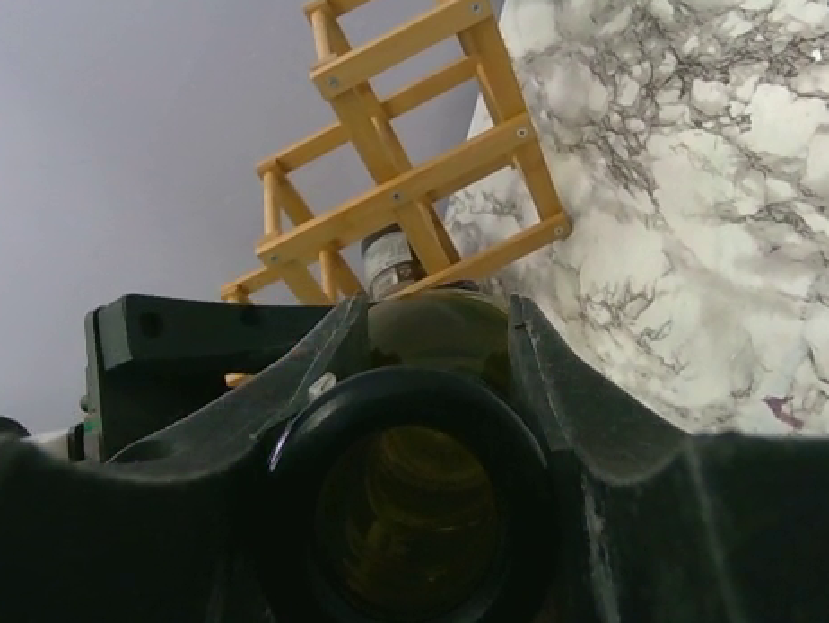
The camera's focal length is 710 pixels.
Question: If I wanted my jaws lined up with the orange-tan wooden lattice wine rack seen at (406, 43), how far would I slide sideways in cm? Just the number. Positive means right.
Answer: -3.4

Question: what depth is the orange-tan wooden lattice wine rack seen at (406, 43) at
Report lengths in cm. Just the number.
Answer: 46.0

